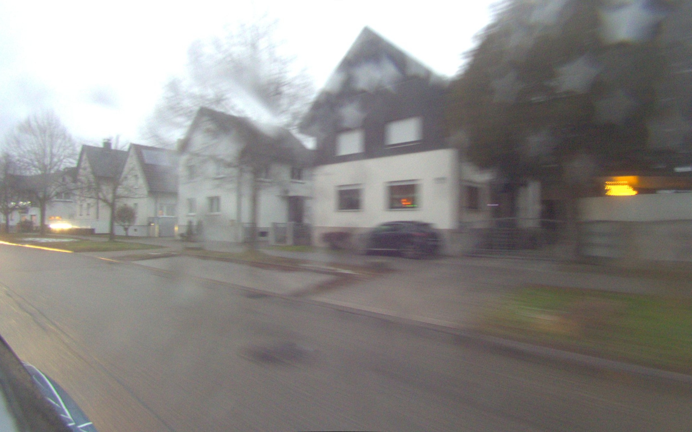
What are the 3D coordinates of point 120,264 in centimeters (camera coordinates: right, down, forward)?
(-914, 199, 1491)

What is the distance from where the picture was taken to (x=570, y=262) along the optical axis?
36.7 ft

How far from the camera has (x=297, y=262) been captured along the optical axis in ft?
45.6

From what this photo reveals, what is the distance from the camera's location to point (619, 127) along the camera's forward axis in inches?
474

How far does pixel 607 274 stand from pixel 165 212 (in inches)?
1436

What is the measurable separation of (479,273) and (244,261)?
327 inches

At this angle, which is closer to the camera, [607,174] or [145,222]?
[607,174]

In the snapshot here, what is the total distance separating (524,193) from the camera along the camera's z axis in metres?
18.0

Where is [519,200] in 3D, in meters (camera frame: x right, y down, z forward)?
(9.03, -0.69, 18.17)

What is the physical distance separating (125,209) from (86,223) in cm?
1477

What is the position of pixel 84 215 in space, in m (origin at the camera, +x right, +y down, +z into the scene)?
(-31.81, 0.04, 44.57)

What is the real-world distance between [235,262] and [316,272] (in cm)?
412

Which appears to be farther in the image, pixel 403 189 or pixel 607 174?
pixel 403 189

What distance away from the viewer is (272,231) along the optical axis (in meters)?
22.4

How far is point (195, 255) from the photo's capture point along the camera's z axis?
665 inches

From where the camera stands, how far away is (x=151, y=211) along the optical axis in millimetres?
35183

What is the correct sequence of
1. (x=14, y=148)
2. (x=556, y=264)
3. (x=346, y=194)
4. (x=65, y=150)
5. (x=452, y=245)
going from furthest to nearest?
(x=65, y=150)
(x=14, y=148)
(x=346, y=194)
(x=452, y=245)
(x=556, y=264)

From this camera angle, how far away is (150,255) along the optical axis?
18088 mm

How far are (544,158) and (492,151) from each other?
2880 millimetres

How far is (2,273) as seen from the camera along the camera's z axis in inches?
450

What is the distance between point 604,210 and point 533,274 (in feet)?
12.6

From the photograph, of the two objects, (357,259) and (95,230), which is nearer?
(357,259)

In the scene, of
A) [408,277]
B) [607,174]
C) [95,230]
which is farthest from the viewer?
[95,230]
